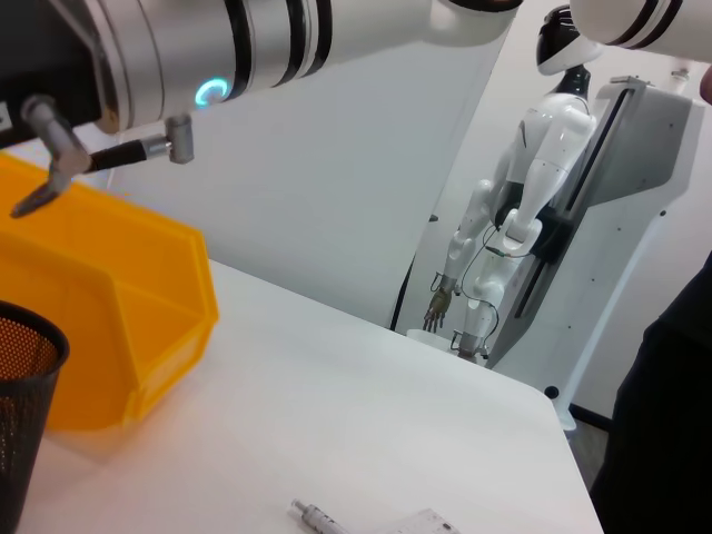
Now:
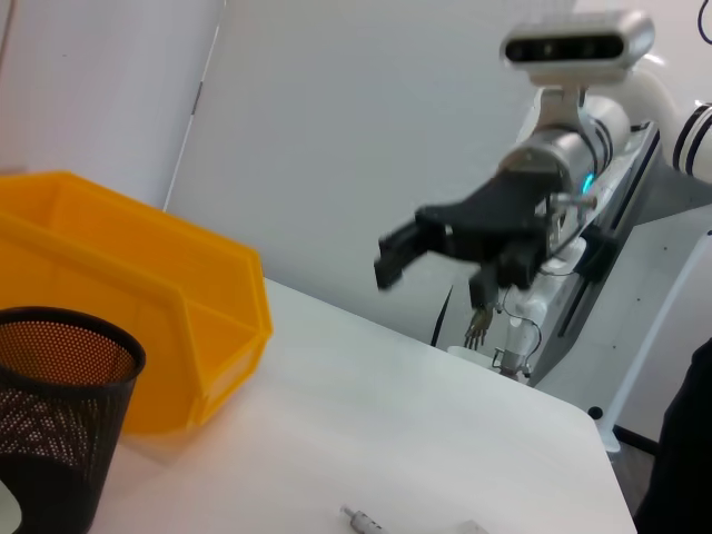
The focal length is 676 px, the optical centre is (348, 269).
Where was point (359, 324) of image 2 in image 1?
[315, 308]
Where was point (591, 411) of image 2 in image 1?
[547, 390]
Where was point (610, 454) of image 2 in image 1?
[566, 432]
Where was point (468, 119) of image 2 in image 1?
[424, 96]
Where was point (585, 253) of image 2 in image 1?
[541, 234]
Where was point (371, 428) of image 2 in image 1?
[325, 416]
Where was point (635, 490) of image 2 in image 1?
[591, 466]
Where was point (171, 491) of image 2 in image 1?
[107, 491]
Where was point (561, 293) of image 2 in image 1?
[517, 274]
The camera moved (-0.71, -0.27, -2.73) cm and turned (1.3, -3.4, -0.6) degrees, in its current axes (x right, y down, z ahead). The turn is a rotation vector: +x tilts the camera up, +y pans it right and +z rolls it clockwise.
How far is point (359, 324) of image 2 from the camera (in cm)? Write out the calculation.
In image 1: (315, 308)
Lens distortion: small
Corrected for the turn = (315, 308) rotated by (-1.3, 3.4, 0.6) degrees = (355, 323)
Shift in x = 355 - 359 = -4 px, too small to triangulate
Depth by eye: about 84.7 cm
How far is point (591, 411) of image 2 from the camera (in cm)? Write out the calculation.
In image 1: (547, 390)
Lens distortion: small
Corrected for the turn = (547, 390) rotated by (-1.3, 3.4, 0.6) degrees = (591, 411)
Shift in x = 591 - 591 = 0 px, too small to triangulate
Depth by eye: about 213.7 cm
